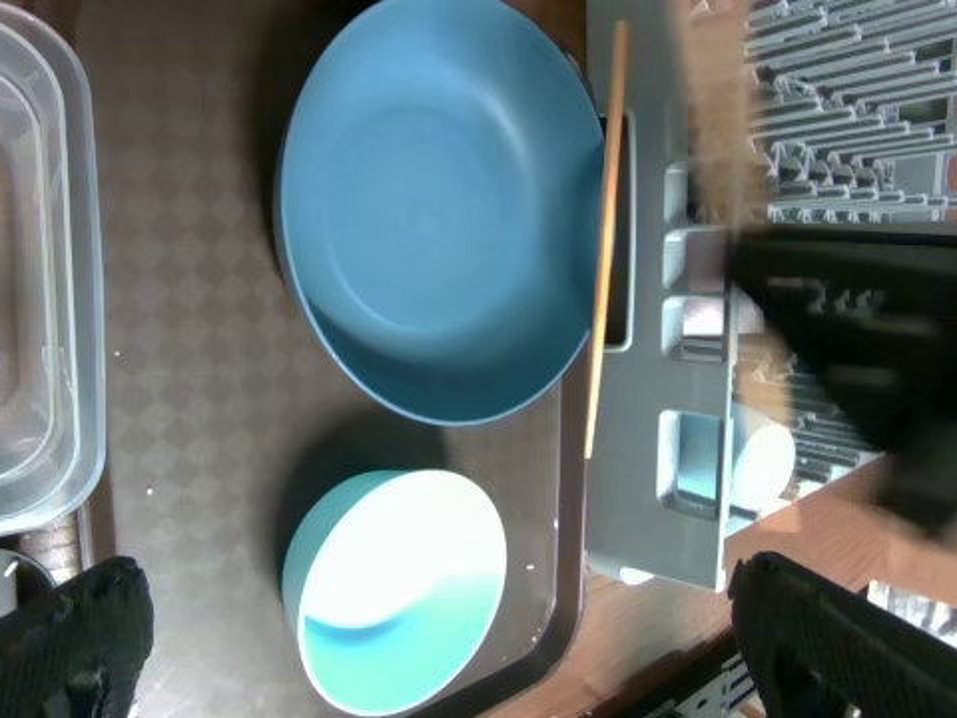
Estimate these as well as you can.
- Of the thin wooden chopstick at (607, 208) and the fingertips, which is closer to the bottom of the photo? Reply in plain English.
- The fingertips are nearer the bottom of the photo than the thin wooden chopstick at (607, 208).
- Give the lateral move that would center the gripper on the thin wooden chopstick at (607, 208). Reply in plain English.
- For the thin wooden chopstick at (607, 208): 9.2 cm to the right.
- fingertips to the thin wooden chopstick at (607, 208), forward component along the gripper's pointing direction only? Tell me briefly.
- Approx. 27.9 cm.
